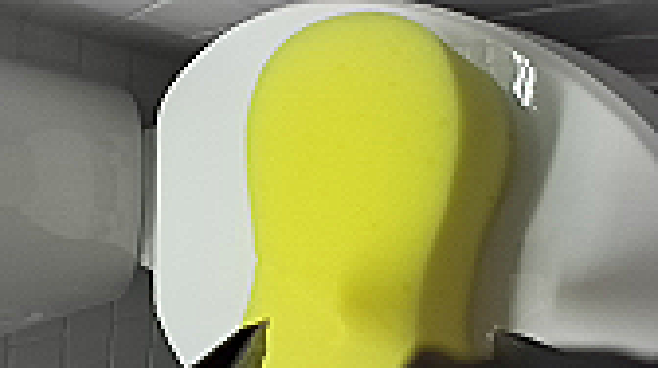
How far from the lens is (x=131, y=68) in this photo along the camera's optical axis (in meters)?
0.620

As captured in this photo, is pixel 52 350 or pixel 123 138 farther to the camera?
pixel 52 350

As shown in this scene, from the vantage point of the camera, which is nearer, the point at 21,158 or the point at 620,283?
the point at 620,283

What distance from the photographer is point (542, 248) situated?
14.6 cm

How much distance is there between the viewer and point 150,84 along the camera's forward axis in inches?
25.34

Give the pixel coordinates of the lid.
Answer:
[197, 197]

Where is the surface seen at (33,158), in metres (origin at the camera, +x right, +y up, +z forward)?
(-0.307, 0.031, 0.364)

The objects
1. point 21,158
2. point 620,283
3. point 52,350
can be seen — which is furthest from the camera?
point 52,350

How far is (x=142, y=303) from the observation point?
0.715 m

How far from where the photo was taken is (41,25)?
53.3 centimetres

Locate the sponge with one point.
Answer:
(362, 178)

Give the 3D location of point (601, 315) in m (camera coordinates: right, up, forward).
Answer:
(0.112, -0.051, 0.134)

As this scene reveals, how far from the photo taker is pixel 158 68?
0.645m

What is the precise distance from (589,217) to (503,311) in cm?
5.4

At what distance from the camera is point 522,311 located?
150 millimetres

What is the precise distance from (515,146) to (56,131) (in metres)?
0.444

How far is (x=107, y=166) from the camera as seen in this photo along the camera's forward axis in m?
0.415
